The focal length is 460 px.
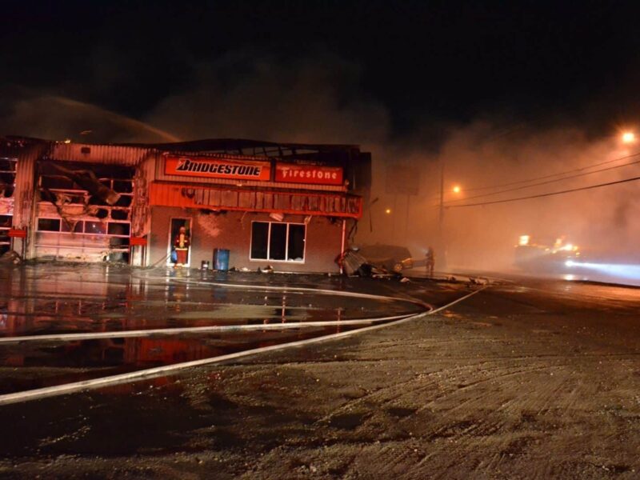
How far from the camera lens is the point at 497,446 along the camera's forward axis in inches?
132

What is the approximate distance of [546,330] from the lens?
804 cm

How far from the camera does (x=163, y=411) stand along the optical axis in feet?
12.4

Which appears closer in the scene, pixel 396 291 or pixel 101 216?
pixel 396 291

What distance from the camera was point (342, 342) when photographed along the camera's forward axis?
6488 millimetres

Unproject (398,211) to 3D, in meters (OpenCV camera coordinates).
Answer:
(9.51, -3.43, 55.41)

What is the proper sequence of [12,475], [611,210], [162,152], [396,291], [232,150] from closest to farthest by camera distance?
1. [12,475]
2. [396,291]
3. [162,152]
4. [232,150]
5. [611,210]

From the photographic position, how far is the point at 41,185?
695 inches

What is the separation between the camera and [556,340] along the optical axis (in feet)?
23.5

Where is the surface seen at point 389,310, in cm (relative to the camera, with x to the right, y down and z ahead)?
(146, 149, 969)

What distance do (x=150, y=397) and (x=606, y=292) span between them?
1688 centimetres

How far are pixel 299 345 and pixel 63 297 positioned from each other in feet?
19.7

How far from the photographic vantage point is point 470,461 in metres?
3.11

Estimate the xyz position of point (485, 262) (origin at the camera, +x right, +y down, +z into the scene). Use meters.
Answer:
(15.31, 2.04, 42.53)

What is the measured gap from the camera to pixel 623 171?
29.6m

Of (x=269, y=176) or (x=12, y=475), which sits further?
(x=269, y=176)

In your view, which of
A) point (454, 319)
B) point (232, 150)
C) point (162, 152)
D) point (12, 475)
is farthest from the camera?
point (232, 150)

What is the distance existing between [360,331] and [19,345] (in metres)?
4.59

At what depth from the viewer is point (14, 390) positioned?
4078 mm

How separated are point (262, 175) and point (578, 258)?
28.5 m

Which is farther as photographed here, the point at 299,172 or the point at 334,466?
the point at 299,172

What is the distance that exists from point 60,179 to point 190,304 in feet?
39.0

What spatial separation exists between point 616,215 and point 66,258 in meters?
43.8
